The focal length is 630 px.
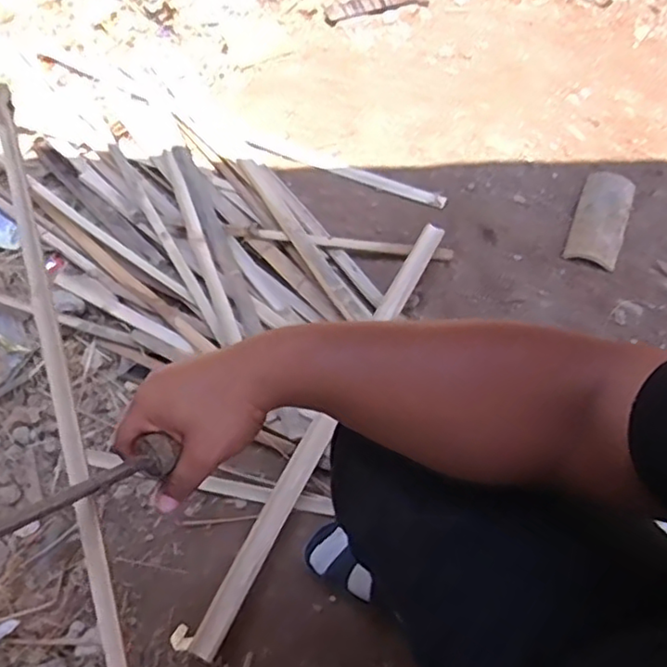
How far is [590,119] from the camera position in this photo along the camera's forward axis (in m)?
1.218

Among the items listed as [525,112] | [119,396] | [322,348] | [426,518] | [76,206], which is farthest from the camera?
[525,112]

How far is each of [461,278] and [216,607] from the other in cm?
63.1

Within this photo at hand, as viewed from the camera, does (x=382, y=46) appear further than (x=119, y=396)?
Yes

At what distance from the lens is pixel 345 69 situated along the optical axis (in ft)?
4.385

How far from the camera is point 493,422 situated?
38.6cm

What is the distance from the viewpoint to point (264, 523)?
85.3 centimetres

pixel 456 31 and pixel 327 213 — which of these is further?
pixel 456 31

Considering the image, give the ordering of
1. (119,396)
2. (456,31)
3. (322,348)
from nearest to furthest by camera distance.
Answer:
1. (322,348)
2. (119,396)
3. (456,31)

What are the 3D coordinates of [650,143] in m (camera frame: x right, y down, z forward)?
(0.586, -0.350, 1.164)

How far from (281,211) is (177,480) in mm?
742

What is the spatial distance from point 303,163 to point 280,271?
26.4 centimetres

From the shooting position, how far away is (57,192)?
112.6cm

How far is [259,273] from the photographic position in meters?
1.065

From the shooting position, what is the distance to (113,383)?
39.26 inches

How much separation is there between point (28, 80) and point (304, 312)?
0.784m

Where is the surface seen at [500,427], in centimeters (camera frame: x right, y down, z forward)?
(10.3, 5.8, 38.5)

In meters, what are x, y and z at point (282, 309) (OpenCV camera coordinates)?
(-0.081, -0.038, 1.029)

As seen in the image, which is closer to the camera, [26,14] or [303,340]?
[303,340]

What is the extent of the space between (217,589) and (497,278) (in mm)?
641

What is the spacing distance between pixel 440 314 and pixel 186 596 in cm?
55.9

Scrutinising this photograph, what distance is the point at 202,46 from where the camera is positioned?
1421mm

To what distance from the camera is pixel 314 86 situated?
131.5cm
